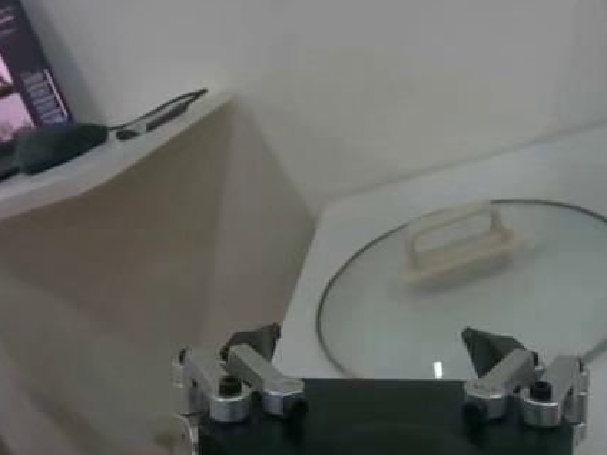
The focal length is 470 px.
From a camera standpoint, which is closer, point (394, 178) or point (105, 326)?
point (394, 178)

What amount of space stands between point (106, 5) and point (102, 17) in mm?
19

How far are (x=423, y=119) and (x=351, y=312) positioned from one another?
13.10 inches

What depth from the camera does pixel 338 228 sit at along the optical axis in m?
0.618

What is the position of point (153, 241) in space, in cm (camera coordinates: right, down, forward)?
(-24.8, 2.2, 82.1)

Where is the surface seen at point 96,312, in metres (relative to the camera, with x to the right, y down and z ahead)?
(-0.380, 0.157, 0.919)

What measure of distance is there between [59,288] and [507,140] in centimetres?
81.1

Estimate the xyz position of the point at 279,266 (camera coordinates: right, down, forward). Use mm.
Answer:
(-37, 65, 799)

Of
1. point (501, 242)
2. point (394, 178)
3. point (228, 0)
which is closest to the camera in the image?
point (501, 242)

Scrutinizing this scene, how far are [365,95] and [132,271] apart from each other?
1.674 ft

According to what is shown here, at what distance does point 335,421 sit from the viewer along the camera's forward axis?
0.465 ft

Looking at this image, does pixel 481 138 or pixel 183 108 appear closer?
pixel 183 108

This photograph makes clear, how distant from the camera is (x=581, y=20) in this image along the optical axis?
21.59 inches

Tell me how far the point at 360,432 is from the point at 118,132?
439 millimetres

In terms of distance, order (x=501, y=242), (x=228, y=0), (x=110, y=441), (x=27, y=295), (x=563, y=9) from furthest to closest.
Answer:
(x=110, y=441), (x=27, y=295), (x=228, y=0), (x=563, y=9), (x=501, y=242)

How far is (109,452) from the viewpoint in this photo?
43.33 inches

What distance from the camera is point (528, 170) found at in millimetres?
555

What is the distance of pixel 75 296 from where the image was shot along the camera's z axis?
0.909 m

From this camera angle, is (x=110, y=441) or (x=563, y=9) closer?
(x=563, y=9)

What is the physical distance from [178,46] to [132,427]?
2.627 feet

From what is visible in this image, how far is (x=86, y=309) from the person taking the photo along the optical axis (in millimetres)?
919

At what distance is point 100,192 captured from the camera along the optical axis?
793mm

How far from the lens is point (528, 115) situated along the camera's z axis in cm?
61.0
